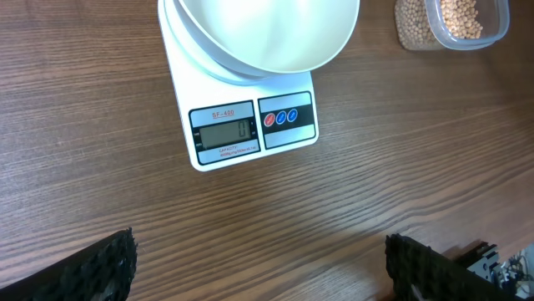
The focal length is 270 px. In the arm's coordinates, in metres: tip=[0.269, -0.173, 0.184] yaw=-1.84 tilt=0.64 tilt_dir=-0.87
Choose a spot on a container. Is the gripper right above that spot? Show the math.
Container: at (429, 29)
Where the gripper would land: (191, 193)
Offset right in the picture ≈ 0.289 m
Offset up in the picture ≈ 0.208 m
Picture right, in the arm's axes = (cos(yaw), sin(yaw)) = (cos(-1.84), sin(-1.84)) = (-0.266, -0.964)
Picture up, in the arm's axes = (-sin(yaw), cos(yaw)) = (0.964, -0.266)
Move = offset right × picture right + offset up × picture up = 0.289 × (-0.266, -0.964) + 0.208 × (0.964, -0.266) = (0.124, -0.334) m
Goal = tip + move = (0.269, -0.173) + (0.124, -0.334) = (0.393, -0.507) m
Length of the move = √(0.124² + (-0.334)²) = 0.356 m
Lined up (within 0.02 m)? 0.356 ≥ 0.02, so no
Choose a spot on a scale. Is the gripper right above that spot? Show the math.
Scale: at (249, 114)
Where the gripper would land: (191, 193)
Offset right in the picture ≈ 0.053 m
Offset up in the picture ≈ 0.082 m
Picture right, in the arm's axes = (cos(yaw), sin(yaw)) = (cos(-1.84), sin(-1.84)) = (-0.266, -0.964)
Picture up, in the arm's axes = (-sin(yaw), cos(yaw)) = (0.964, -0.266)
Move = offset right × picture right + offset up × picture up = 0.053 × (-0.266, -0.964) + 0.082 × (0.964, -0.266) = (0.065, -0.073) m
Goal = tip + move = (0.269, -0.173) + (0.065, -0.073) = (0.334, -0.246) m
Length of the move = √(0.065² + (-0.073)²) = 0.098 m
Lined up (within 0.02 m)? 0.098 ≥ 0.02, so no
